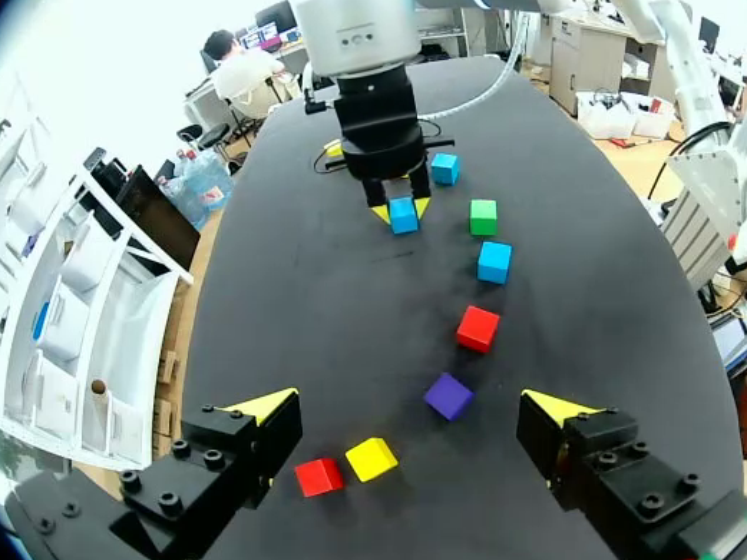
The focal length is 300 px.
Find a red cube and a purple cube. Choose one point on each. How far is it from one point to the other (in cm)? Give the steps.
Red cube: at (319, 476), depth ~ 21.5 cm
Purple cube: at (448, 396), depth ~ 23.6 cm
Gap across the image ~ 13.3 cm
Depth gap = 23.6 - 21.5 = 2.1 cm
Total distance = sqrt(gap across the image**2 + depth gap**2) = sqrt(13.3**2 + 2.1**2) = 13.5 cm
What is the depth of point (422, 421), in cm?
25.5
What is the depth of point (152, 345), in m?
1.102
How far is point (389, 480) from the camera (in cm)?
23.1
